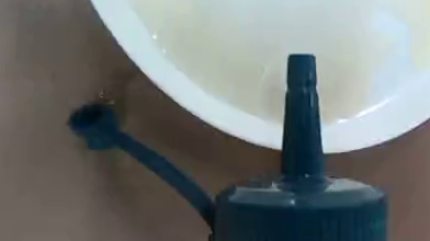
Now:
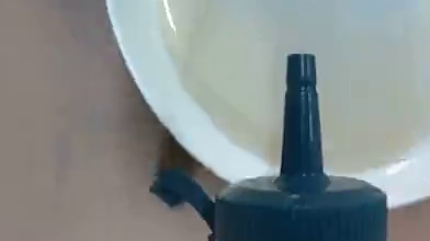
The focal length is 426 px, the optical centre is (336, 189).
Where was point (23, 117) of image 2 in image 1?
out of view
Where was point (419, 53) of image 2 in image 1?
out of view
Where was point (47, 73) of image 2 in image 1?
out of view
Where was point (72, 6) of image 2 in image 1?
out of view
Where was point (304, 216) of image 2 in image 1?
on the gripper
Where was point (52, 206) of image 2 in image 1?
out of view
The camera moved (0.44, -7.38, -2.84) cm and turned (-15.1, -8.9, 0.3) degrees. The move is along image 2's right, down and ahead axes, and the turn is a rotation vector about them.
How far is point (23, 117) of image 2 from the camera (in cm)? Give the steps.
Match in image 1: out of view, so can't triangulate
Depth by eye ≈ 16.9 cm
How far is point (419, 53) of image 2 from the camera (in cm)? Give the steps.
Match in image 1: out of view, so can't triangulate
Depth by eye ≈ 18.6 cm
